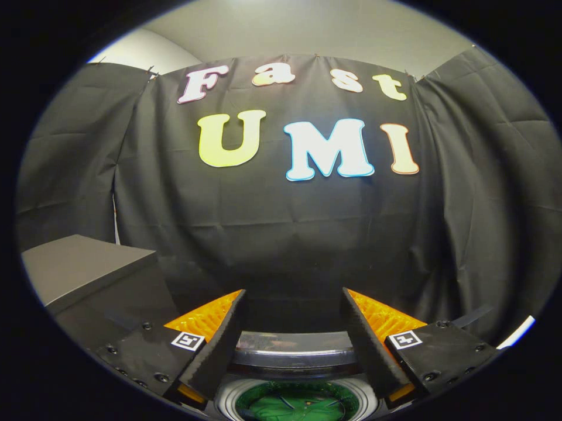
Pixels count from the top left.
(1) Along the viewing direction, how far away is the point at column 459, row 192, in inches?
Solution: ~21.3 in
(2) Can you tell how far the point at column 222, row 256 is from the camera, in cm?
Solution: ~77.0 cm
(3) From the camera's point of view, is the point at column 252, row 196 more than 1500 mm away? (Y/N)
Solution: N
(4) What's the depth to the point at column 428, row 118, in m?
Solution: ~0.704 m
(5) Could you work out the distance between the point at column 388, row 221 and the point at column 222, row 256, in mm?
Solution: ~726 mm
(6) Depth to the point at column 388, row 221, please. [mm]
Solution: ~720 mm
